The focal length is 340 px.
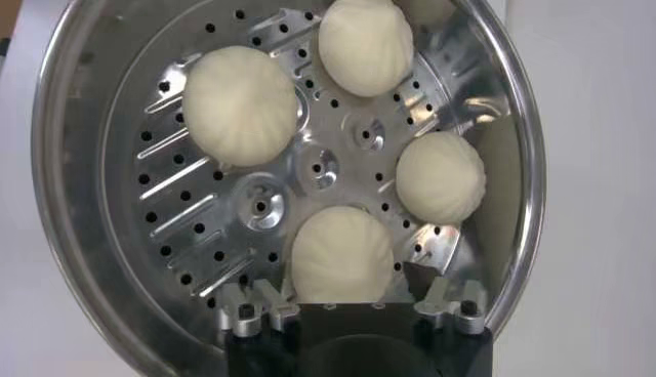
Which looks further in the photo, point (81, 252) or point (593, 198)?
point (593, 198)

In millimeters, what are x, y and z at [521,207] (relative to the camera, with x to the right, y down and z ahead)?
(138, 11, 246)

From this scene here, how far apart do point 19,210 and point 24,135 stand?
0.072 m

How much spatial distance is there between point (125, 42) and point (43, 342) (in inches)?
11.49

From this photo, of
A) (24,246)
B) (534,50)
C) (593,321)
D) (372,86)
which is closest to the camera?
(372,86)

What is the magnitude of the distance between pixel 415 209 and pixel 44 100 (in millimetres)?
237

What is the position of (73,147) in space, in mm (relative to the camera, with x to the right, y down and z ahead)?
(-131, -23, 171)

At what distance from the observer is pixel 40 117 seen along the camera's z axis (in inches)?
5.65

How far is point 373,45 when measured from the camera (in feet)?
0.784

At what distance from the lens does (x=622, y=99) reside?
377mm

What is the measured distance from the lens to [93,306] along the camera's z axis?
14.4cm

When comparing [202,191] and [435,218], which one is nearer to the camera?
[202,191]

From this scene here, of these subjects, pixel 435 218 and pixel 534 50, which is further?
pixel 534 50

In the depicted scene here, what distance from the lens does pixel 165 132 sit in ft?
0.738

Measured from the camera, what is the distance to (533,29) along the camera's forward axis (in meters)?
0.501

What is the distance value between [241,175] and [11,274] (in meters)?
0.255

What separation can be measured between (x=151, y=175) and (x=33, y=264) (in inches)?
8.07

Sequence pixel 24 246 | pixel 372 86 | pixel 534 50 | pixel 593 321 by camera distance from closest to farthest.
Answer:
pixel 372 86 < pixel 24 246 < pixel 593 321 < pixel 534 50

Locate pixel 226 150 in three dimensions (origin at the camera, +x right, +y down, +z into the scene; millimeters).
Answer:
(-65, -26, 207)

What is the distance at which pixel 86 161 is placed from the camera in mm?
188

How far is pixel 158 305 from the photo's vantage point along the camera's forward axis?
204mm

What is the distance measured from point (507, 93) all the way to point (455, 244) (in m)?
0.127

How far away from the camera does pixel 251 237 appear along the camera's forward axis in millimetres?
239
